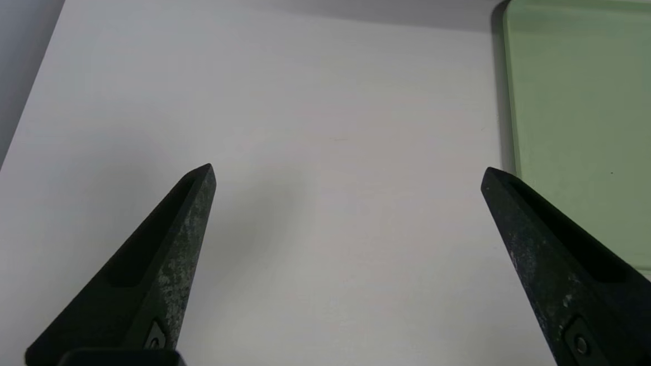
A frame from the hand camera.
Q1. Give me the depth of point x=507, y=265. [inches]
A1. 11.1

Q2. how far away is point x=485, y=277 from point x=507, y=265
[inches]
A2. 0.8

Q3. Given point x=646, y=12 and point x=42, y=221, return the one closer to the camera.
A3. point x=42, y=221

